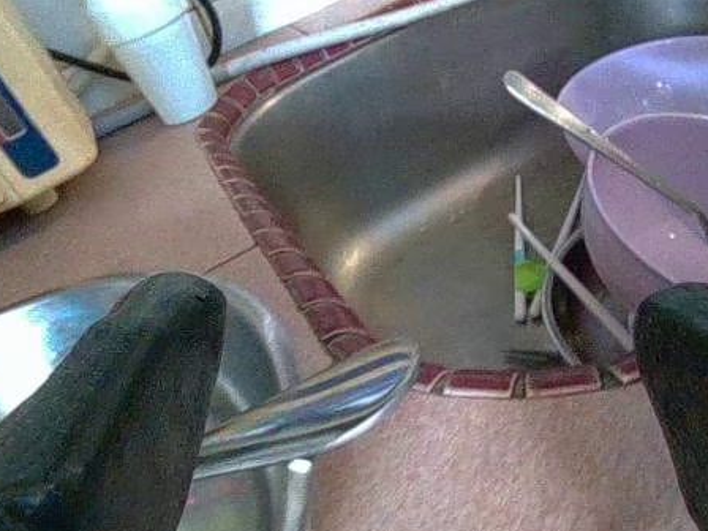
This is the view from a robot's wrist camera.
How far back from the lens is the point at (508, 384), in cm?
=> Roughly 16.1cm.
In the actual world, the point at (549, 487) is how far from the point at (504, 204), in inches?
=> ~13.3in
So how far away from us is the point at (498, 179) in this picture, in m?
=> I'd say 0.470m.
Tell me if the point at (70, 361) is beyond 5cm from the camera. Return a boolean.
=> true
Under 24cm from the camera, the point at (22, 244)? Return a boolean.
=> false
